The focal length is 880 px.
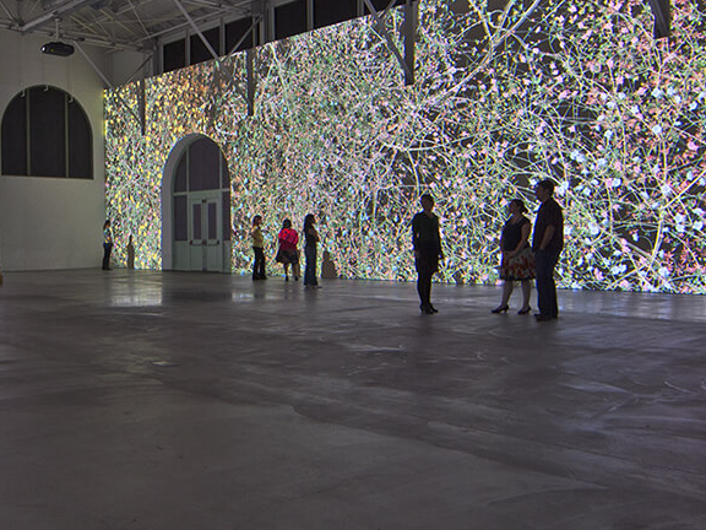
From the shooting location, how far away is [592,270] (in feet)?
44.1

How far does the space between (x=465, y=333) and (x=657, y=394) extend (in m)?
2.94

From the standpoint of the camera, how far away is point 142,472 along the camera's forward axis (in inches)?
128

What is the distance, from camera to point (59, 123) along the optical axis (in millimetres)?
21125

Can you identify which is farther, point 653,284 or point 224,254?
point 224,254

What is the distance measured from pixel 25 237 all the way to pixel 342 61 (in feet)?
29.8

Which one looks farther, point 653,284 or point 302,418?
point 653,284

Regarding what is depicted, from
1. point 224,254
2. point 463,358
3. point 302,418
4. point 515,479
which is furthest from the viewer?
point 224,254

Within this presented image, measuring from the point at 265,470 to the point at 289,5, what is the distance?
53.7 feet

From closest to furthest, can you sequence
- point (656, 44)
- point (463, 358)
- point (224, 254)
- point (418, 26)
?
point (463, 358) → point (656, 44) → point (418, 26) → point (224, 254)

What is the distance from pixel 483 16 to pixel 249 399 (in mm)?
11143

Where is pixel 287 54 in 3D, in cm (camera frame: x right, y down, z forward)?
(-140, -424, 1754)

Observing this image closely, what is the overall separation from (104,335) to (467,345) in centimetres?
312

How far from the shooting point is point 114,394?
15.8 ft

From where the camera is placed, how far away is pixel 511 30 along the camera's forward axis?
46.2 ft

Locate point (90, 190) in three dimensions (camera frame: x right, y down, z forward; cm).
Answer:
(-685, -192, 2183)

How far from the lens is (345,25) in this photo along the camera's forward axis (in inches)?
651

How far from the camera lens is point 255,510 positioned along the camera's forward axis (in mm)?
2865

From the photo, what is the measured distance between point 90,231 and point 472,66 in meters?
11.5

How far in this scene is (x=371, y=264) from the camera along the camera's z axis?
16179 mm

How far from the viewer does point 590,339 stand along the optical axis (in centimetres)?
762

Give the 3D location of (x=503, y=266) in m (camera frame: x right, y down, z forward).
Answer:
(1.51, 0.01, 9.67)

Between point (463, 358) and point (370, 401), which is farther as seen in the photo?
point (463, 358)
